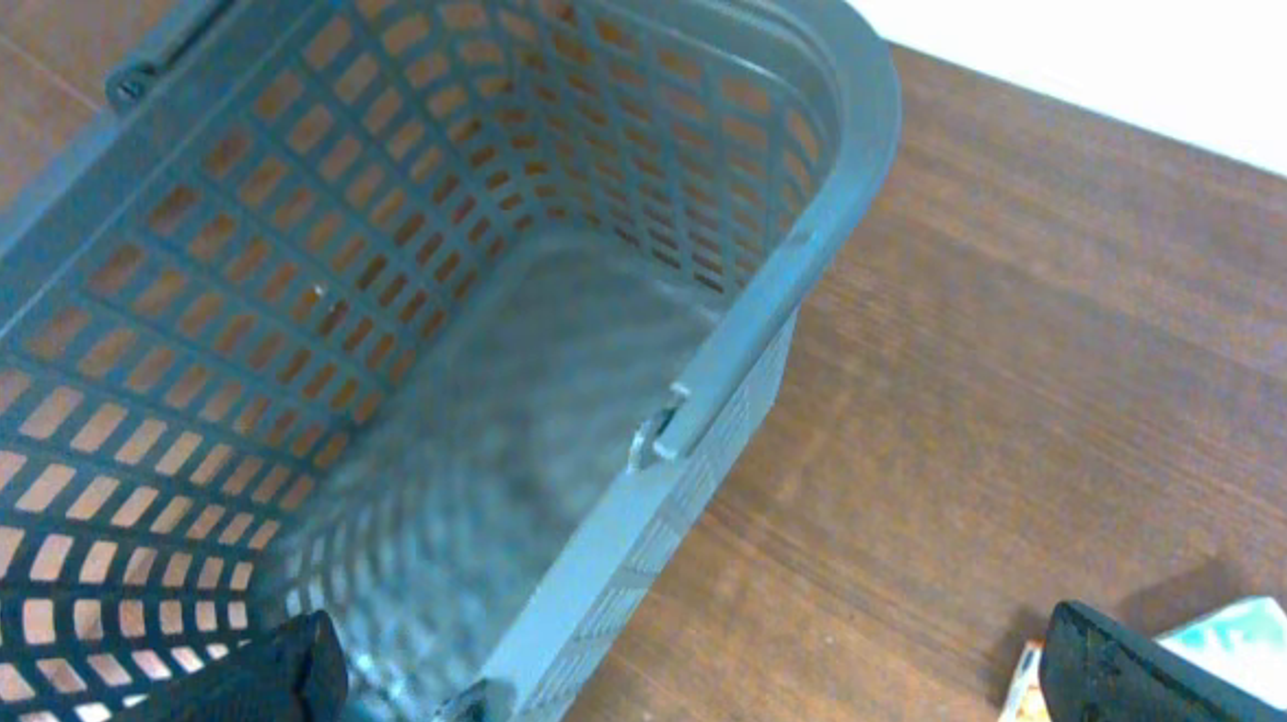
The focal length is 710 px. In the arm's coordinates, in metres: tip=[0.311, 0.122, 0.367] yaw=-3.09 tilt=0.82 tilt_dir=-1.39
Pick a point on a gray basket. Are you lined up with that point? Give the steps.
Gray basket: pixel (412, 265)
Spot straight below the gripper: (780, 656)
Offset right in the picture ≈ -0.228 m
Offset up in the picture ≈ 0.238 m
Picture right, in the arm's axes = (cos(yaw), sin(yaw)) = (cos(-3.09), sin(-3.09)) = (-0.999, -0.052)
Picture up, in the arm's axes = (-sin(yaw), cos(yaw)) = (0.052, -0.999)
Move = offset right × picture right + offset up × picture up = -0.228 × (-0.999, -0.052) + 0.238 × (0.052, -0.999) = (0.240, -0.226) m
Goal = tip + move = (0.311, 0.122) + (0.240, -0.226) = (0.551, -0.104) m
Distance to move = √(0.240² + (-0.226)²) = 0.330 m
Lined up (within 0.02 m)? 0.330 ≥ 0.02, so no
